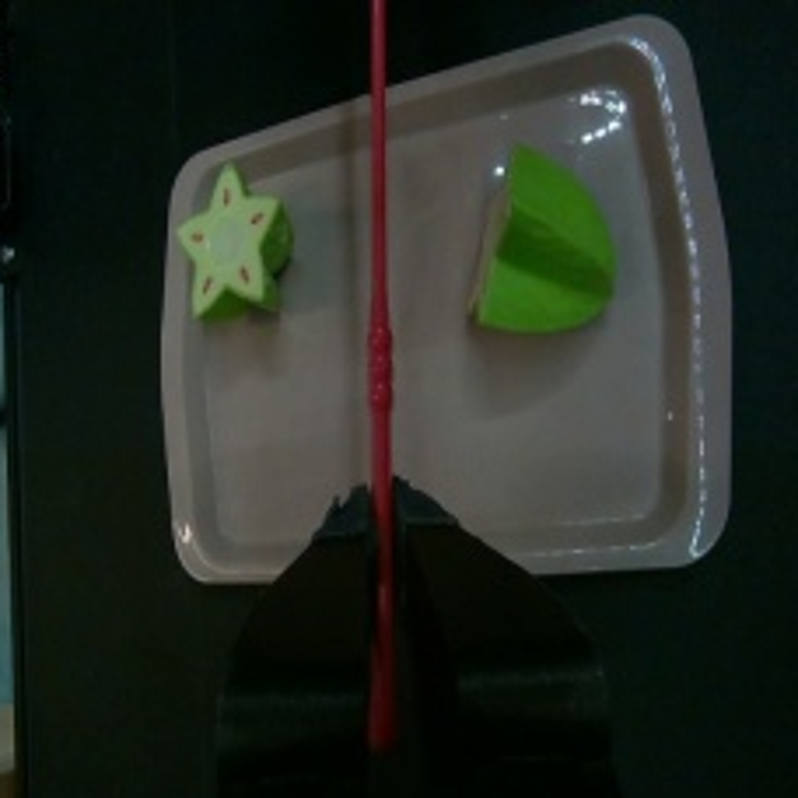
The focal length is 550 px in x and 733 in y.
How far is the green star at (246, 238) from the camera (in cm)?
23.3
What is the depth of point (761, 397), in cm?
18.9
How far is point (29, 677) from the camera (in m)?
0.273
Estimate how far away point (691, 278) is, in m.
0.192
